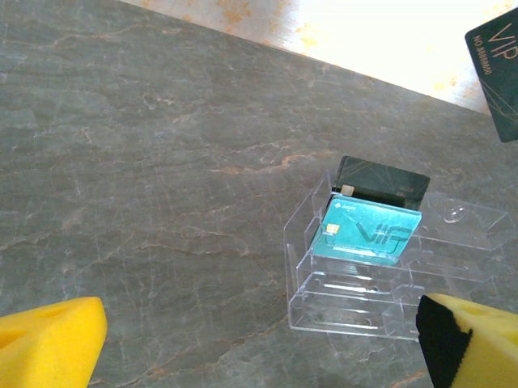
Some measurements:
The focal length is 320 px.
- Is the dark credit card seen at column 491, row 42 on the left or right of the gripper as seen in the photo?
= right
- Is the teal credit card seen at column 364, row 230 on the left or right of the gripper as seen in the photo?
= right
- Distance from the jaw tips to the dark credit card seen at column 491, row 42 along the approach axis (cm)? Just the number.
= 11.7
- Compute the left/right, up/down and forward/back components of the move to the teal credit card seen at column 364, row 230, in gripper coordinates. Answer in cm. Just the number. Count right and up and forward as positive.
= [9.0, -7.3, 16.2]
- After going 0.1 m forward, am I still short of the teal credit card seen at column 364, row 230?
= Yes.
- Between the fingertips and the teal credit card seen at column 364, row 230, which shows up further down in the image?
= The fingertips.
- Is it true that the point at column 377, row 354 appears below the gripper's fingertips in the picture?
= Yes.
